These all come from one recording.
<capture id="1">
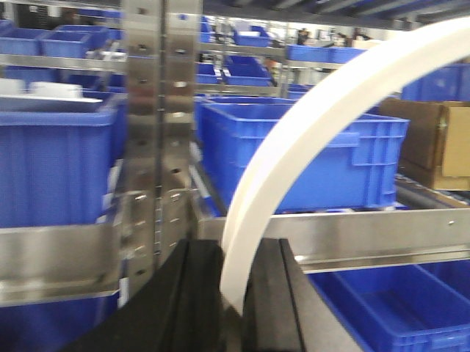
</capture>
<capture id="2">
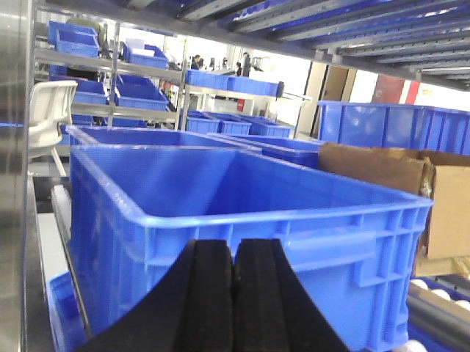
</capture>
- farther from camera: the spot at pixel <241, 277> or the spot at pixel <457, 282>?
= spot at pixel <457, 282>
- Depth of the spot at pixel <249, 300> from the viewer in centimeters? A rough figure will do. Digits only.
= 9
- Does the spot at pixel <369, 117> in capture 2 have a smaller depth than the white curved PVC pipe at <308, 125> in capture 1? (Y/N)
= N
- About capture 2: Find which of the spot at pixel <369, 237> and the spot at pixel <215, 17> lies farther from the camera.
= spot at pixel <215, 17>
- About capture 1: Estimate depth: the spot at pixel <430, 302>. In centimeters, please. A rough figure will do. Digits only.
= 116
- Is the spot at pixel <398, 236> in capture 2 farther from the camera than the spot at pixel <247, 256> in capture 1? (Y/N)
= Y
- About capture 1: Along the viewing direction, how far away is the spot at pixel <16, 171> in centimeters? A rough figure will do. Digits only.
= 46
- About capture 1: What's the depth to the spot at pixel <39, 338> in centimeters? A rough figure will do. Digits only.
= 102
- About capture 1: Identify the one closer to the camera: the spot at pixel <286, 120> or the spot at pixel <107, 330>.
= spot at pixel <107, 330>
